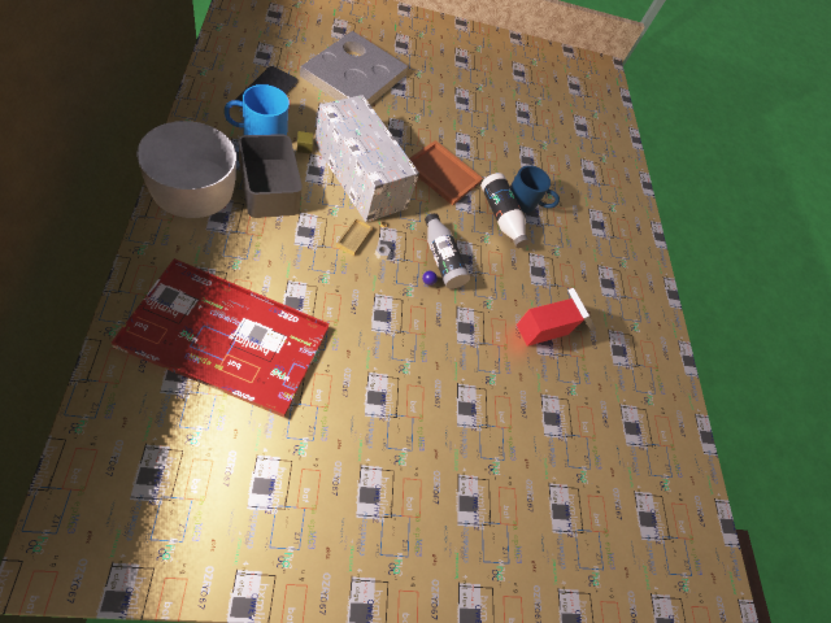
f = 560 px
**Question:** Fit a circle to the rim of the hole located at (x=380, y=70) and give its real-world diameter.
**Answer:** Approximately 4.2 centimetres.

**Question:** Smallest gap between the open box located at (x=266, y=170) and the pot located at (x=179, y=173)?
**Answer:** Approximately 1.1 centimetres.

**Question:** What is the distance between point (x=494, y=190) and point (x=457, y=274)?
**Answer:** Approximately 25.1 centimetres.

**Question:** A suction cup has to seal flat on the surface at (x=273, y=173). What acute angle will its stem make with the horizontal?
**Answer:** Approximately 90 deg.

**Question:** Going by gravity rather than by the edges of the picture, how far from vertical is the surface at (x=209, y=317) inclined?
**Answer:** Approximately 90 deg.

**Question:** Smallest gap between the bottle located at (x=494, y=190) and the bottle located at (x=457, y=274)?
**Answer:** Approximately 12.1 centimetres.

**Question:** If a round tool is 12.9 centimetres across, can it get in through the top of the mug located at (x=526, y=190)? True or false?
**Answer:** False.

